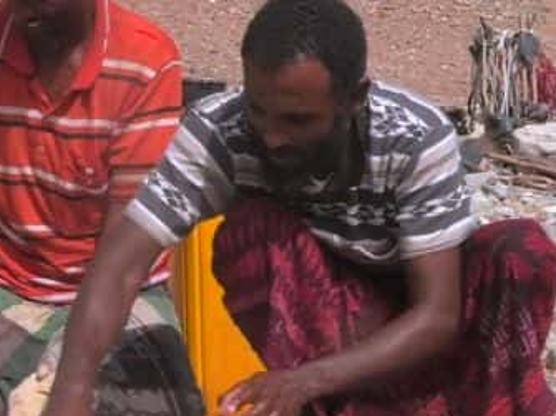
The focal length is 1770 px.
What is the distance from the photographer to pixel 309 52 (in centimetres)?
306

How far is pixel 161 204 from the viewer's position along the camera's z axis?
3.31m

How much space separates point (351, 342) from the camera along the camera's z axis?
3.47 metres

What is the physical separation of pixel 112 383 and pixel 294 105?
0.84 metres

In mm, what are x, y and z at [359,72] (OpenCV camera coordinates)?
(144, -242, 3162)

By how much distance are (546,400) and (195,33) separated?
11.7 metres

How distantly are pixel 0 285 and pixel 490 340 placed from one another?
1057mm

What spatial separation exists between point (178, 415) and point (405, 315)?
1.99 ft

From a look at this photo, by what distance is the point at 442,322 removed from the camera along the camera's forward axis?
10.8 feet

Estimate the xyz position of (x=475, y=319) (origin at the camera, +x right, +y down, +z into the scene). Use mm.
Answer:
(381, 215, 3462)

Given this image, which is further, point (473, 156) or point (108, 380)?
point (473, 156)

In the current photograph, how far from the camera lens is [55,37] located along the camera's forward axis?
3626mm

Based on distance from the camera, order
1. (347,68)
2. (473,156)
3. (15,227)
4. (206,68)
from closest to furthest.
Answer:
(347,68) < (15,227) < (473,156) < (206,68)

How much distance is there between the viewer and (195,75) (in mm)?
12806

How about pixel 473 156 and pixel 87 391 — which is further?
pixel 473 156

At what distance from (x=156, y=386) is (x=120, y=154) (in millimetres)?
484

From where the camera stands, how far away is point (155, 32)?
373cm

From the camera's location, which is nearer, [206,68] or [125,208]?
[125,208]

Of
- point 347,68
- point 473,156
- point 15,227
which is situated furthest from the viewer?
point 473,156

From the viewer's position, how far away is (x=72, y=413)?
3.19 m

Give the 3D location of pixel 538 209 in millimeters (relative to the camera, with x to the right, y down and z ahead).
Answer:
(1131, 7, 7811)

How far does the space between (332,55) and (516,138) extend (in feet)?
19.4

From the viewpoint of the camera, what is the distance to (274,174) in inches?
134
